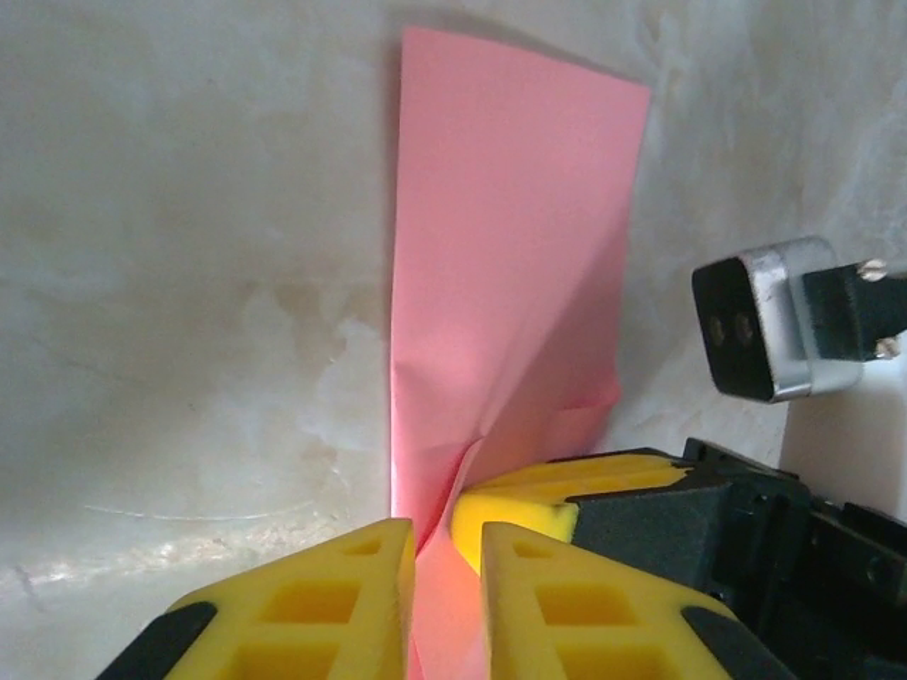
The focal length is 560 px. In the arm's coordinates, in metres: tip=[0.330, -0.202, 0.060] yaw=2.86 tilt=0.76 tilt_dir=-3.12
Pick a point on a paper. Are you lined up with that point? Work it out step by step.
Paper: pixel (509, 227)
Going straight down, the gripper lands at: (311, 456)
Offset right in the picture ≈ 0.062 m
Offset up in the picture ≈ 0.050 m
Picture right, in the arm's axes = (cos(yaw), sin(yaw)) = (cos(2.86), sin(2.86)) = (-0.961, 0.278)
Picture up, in the arm's axes = (-sin(yaw), cos(yaw)) = (-0.278, -0.961)
Move = offset right × picture right + offset up × picture up = 0.062 × (-0.961, 0.278) + 0.050 × (-0.278, -0.961) = (-0.073, -0.031) m
New position = tip + move = (0.330, -0.202) + (-0.073, -0.031) = (0.257, -0.233) m
Distance to move = √((-0.073)² + (-0.031)²) = 0.079 m
Lined up (within 0.02 m)? 0.079 ≥ 0.02, so no
